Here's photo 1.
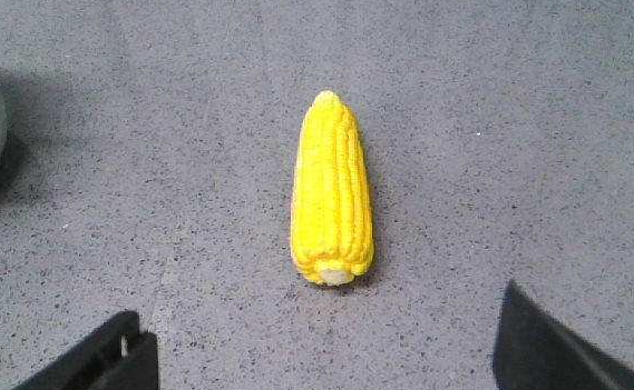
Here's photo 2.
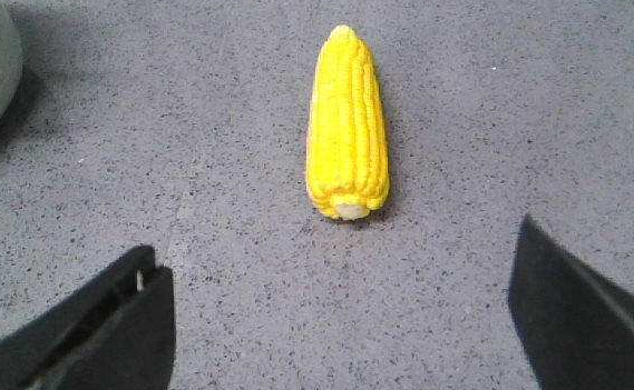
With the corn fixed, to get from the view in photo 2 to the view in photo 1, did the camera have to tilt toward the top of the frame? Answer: Yes.
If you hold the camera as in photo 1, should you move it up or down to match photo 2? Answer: Down.
